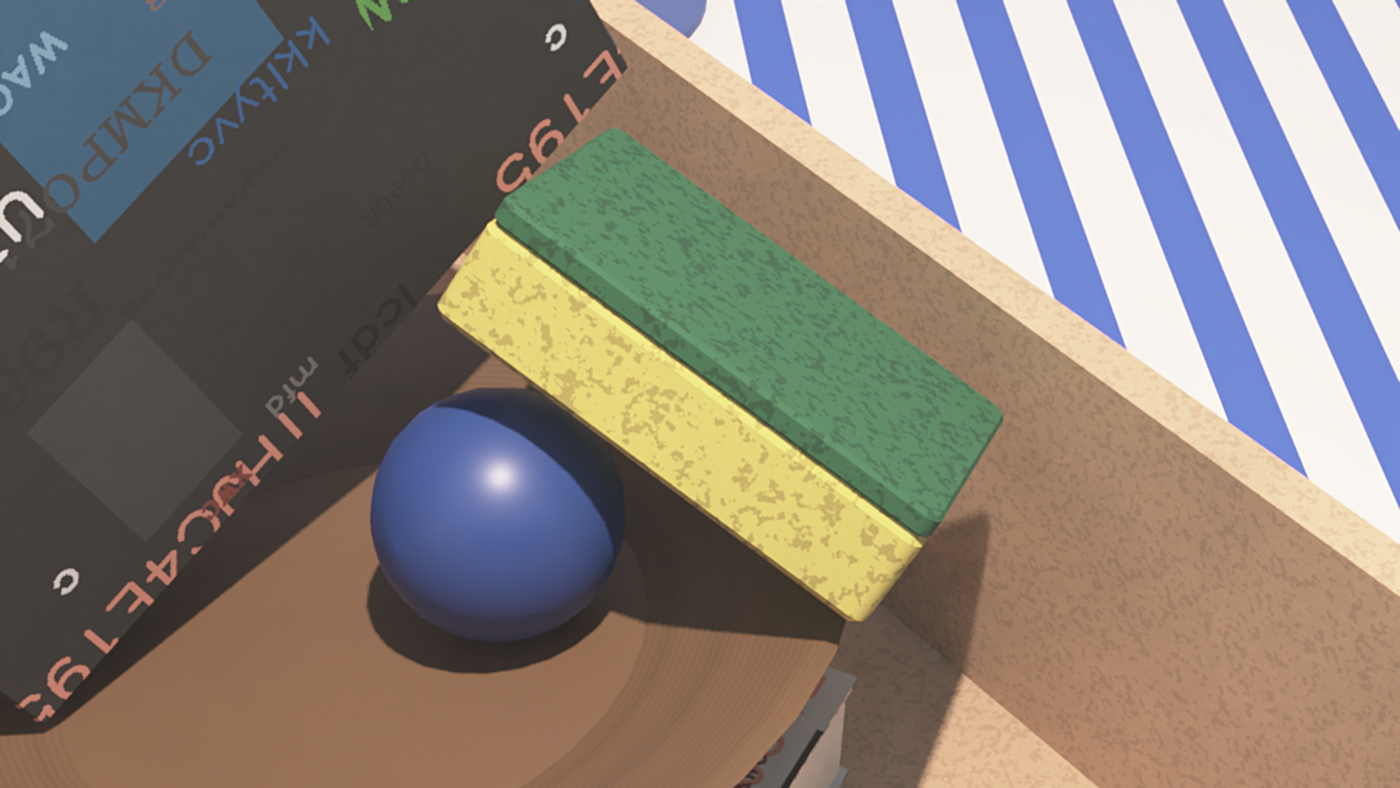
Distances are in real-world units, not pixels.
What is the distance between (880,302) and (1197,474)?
3.92 inches

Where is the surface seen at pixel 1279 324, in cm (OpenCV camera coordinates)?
(16.9, -2.0, 80.2)

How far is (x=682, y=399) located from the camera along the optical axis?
0.559 m

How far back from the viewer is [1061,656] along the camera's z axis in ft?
2.142

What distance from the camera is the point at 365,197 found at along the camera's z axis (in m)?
0.600

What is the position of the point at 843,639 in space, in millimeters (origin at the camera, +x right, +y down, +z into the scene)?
(36, 62, 698)

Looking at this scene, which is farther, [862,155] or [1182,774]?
[862,155]

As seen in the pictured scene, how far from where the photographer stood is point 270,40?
557 millimetres

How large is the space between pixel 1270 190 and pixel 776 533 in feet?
1.125

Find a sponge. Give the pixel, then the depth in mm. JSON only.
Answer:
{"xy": [723, 368], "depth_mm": 554}

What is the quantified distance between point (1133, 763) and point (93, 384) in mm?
257

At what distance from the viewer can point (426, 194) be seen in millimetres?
614

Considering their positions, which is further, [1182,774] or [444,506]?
[1182,774]

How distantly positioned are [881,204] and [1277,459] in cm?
11.6

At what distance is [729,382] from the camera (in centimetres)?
55.5

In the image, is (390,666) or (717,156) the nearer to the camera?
(390,666)

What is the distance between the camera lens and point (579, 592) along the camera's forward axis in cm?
59.4

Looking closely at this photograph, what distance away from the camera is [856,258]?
2.138ft
